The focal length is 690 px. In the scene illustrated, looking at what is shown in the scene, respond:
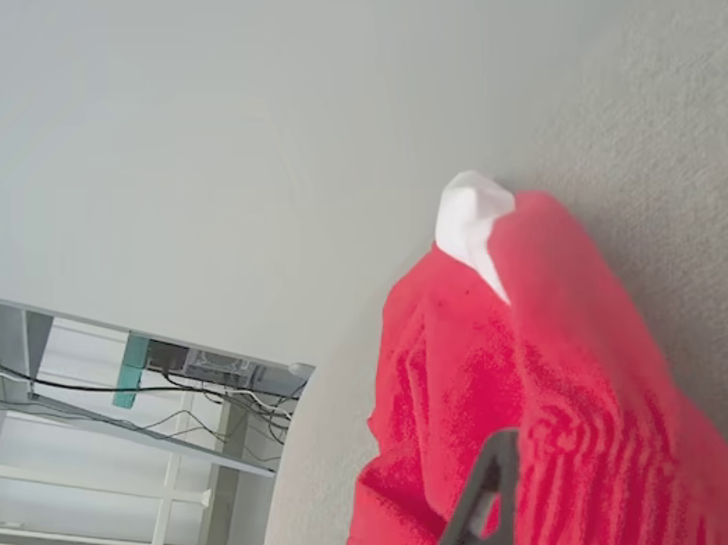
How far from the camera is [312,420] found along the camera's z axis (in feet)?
1.93

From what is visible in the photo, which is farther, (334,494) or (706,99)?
(334,494)

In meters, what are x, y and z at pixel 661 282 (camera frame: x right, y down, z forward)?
(0.086, 0.002, 0.189)

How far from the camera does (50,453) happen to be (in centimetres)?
207.3

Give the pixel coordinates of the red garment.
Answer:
[532, 387]

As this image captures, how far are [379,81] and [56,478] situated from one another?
1762 mm

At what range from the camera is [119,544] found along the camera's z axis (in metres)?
2.07

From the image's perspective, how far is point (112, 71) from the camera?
73.0 centimetres

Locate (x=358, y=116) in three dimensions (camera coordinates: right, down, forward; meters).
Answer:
(-0.002, -0.159, 0.738)

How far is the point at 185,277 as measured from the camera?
99.9 cm

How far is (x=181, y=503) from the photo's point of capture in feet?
6.95

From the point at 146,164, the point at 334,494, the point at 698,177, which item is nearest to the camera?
the point at 698,177

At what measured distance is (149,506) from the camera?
2.11 metres

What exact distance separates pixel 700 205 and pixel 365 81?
0.55 metres

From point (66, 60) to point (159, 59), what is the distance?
0.09 m

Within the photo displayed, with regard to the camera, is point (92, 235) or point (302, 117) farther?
point (92, 235)

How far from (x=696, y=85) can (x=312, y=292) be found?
81.7 cm

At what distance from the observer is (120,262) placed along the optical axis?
0.98 m
